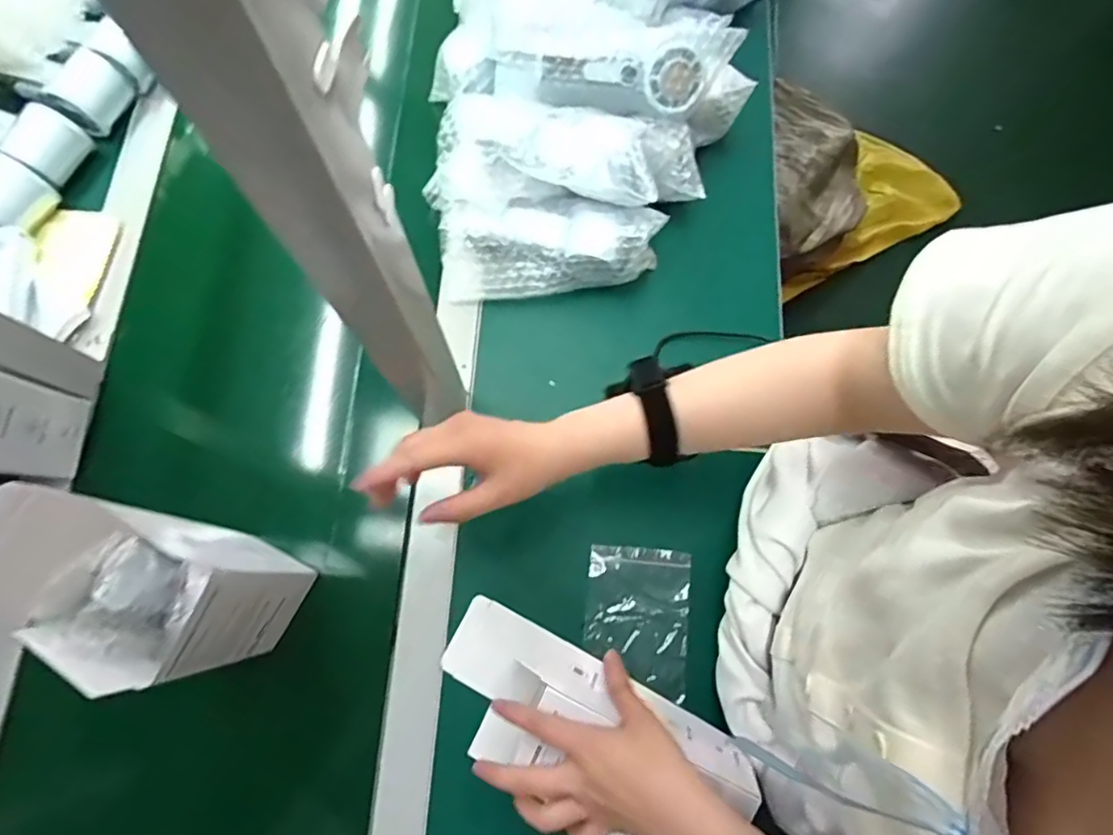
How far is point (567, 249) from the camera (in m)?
0.528
